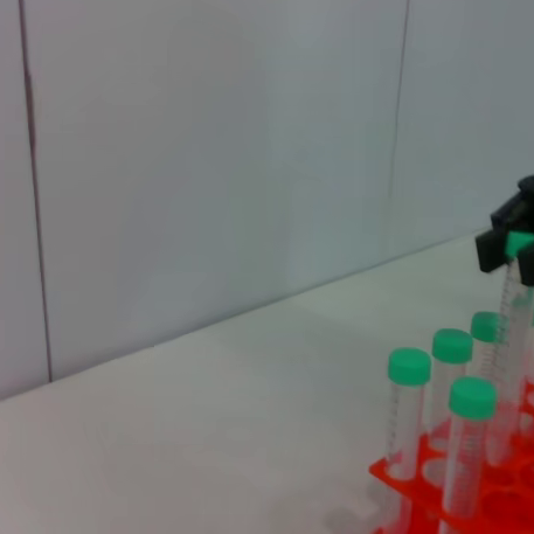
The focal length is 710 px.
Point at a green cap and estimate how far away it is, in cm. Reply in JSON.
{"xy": [472, 394], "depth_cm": 32.4}
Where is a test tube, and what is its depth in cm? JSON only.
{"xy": [409, 367], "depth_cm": 34.5}
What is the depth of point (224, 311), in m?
0.650
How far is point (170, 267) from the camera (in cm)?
59.1
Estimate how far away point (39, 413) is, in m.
0.490
